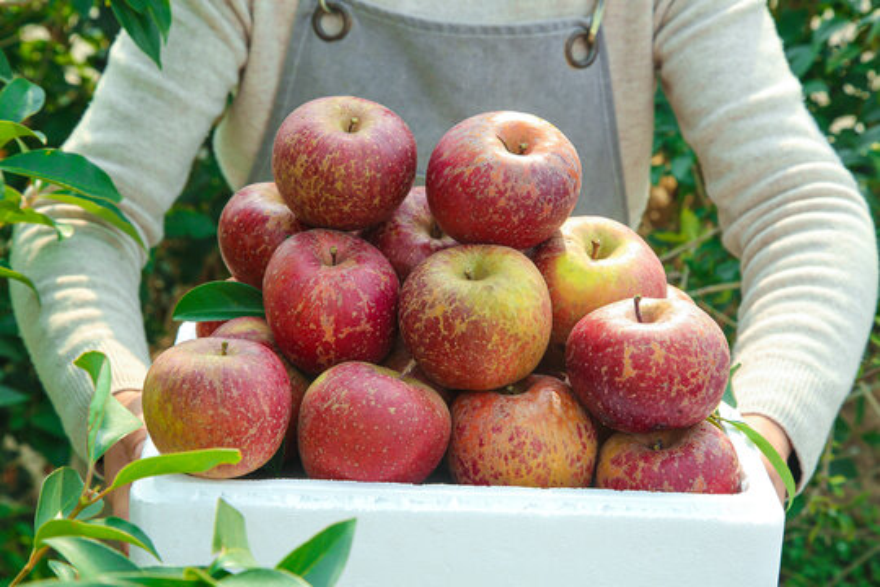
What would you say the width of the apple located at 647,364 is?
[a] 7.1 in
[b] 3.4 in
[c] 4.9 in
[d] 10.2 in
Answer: b
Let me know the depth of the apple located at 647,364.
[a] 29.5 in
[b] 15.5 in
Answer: a
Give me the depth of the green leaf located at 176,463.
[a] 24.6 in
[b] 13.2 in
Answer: a
